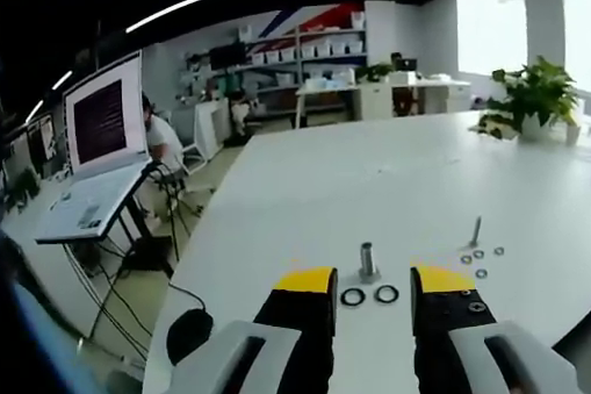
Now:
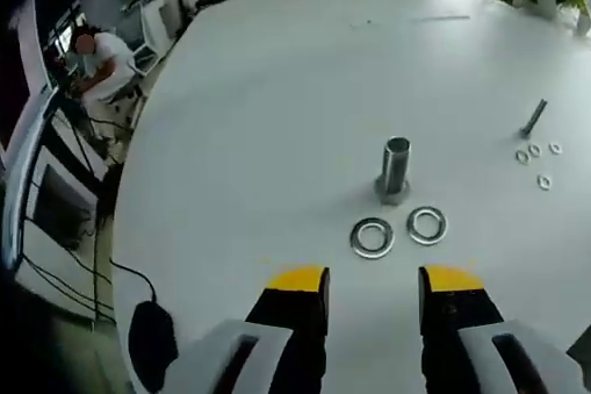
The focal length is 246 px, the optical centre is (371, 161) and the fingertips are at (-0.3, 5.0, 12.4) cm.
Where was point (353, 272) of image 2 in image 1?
[341, 315]
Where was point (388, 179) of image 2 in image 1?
[364, 267]
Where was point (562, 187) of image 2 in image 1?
[497, 277]
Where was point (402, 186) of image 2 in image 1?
[372, 271]
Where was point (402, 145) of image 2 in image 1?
[370, 244]
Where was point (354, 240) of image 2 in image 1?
[342, 298]
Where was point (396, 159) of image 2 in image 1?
[366, 251]
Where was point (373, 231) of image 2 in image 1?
[354, 294]
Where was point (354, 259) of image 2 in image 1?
[341, 308]
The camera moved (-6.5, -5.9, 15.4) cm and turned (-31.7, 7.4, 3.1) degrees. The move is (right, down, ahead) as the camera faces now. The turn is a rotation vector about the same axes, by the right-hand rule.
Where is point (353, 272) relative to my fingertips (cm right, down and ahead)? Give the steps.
In image 1: (341, 315)
Lens distortion: too large to triangulate
Depth ≈ 18.5 cm
Right of the camera ≈ -1.4 cm
Down from the camera ≈ 9.0 cm
Offset = (right, down, depth) − fingertips = (-1.4, 9.0, 18.5) − (-0.3, 5.0, 12.4) = (-1.1, 4.0, 6.1) cm
Would the fingertips close on that exact spot? no
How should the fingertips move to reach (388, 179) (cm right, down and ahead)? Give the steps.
In image 1: (364, 267)
Lens distortion: too large to triangulate
Depth ≈ 19.3 cm
Right of the camera = (x − centre x) × depth / focal length = (388 − 371) × 19.3 / 246 = 1.3 cm
Down from the camera = (y − centre y) × depth / focal length = (179 − 161) × 19.3 / 246 = 1.4 cm
Offset = (right, down, depth) − fingertips = (1.3, 1.4, 19.3) − (-0.3, 5.0, 12.4) = (1.6, -3.6, 6.9) cm
Would the fingertips close on that exact spot? no
